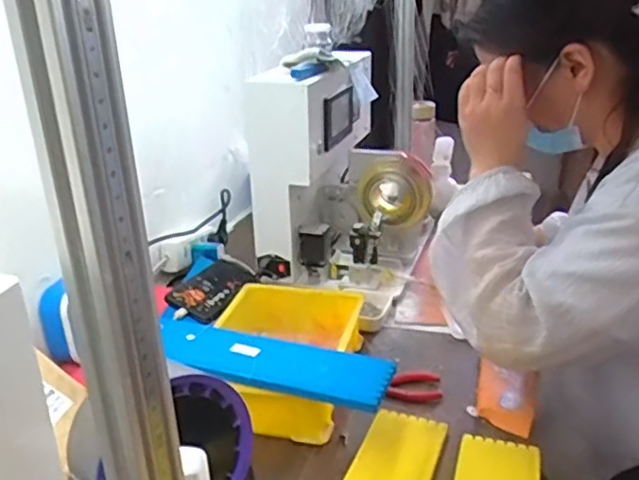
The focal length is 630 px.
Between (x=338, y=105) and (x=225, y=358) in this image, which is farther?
(x=338, y=105)

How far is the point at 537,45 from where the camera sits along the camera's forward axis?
2.403 feet

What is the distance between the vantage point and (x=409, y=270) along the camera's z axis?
1032mm

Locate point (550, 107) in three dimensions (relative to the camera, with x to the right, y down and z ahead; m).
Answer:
(0.277, -0.159, 0.755)

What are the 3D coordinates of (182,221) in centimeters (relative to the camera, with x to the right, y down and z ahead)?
(-24.0, -3.3, 110.6)

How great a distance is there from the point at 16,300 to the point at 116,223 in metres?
0.099

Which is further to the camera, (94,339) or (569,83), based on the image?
(569,83)

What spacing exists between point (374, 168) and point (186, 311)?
0.375 m

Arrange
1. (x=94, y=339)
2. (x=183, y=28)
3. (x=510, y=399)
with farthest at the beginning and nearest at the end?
(x=183, y=28) → (x=510, y=399) → (x=94, y=339)

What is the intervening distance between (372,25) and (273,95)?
1.317ft

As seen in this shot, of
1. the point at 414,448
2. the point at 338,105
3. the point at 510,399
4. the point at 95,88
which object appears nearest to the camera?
the point at 95,88

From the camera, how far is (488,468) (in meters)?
0.657

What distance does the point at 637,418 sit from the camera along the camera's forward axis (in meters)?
0.790

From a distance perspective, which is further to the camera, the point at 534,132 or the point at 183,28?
the point at 183,28

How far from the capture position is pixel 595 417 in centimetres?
80.6

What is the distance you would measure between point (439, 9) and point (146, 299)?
7.452ft

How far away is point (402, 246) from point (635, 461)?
0.458 meters

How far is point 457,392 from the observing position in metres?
0.788

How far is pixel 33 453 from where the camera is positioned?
355 mm

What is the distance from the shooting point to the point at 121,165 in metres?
0.267

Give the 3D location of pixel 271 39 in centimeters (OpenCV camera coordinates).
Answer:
(-8.9, -37.2, 116.7)

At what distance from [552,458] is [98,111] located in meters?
0.776

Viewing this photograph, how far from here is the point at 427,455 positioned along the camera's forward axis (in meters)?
0.671
